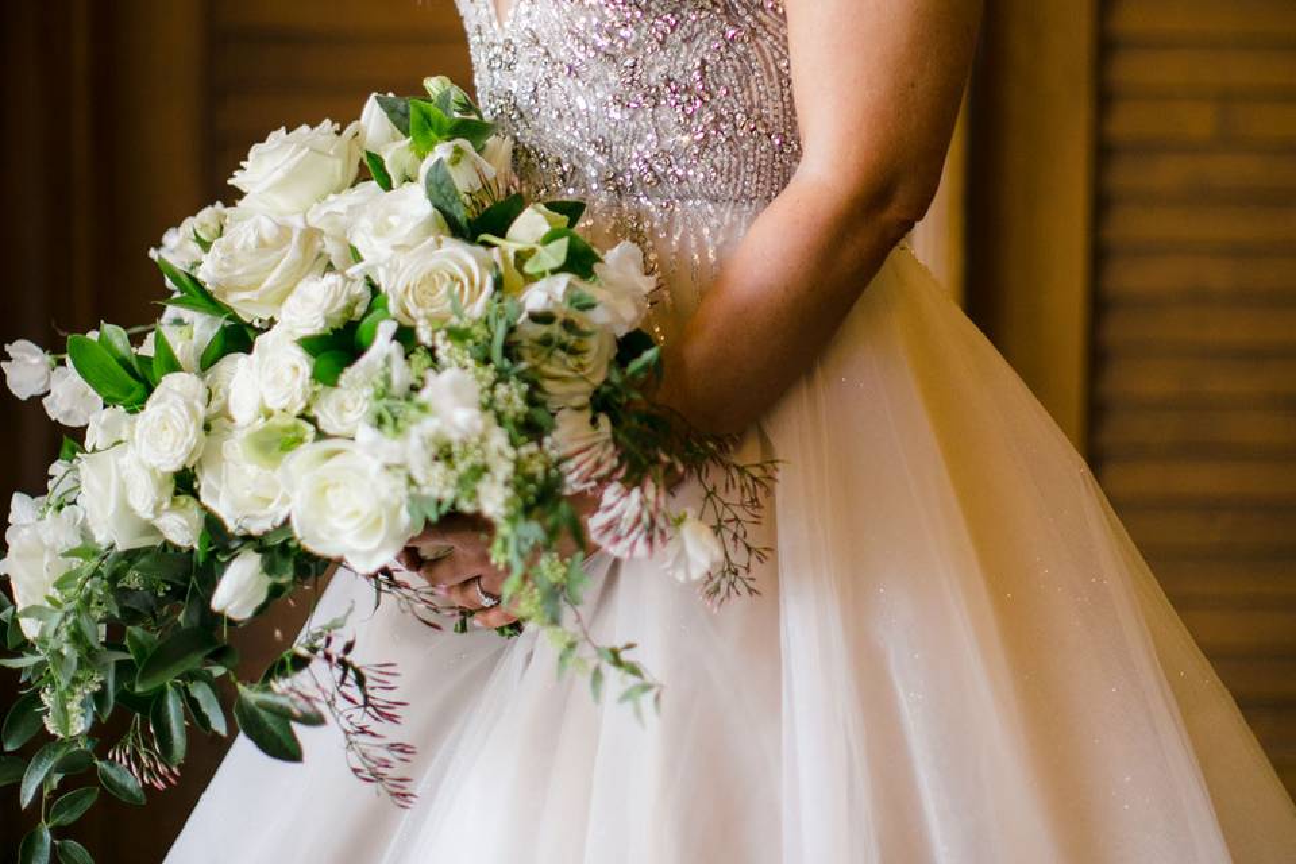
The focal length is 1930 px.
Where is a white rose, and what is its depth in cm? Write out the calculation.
Location: (347, 504)
Endpoints: (297, 450), (394, 556)
Size in pixels = √((394 - 297)² + (556 - 450)²) = 144 px
True size ≈ 9.0 cm
Depth = focal length · true size / size in pixels = 1930 · 9.0 / 144 = 120.6 cm
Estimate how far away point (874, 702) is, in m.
1.347
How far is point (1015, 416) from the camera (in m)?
1.523
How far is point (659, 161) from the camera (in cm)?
146.6
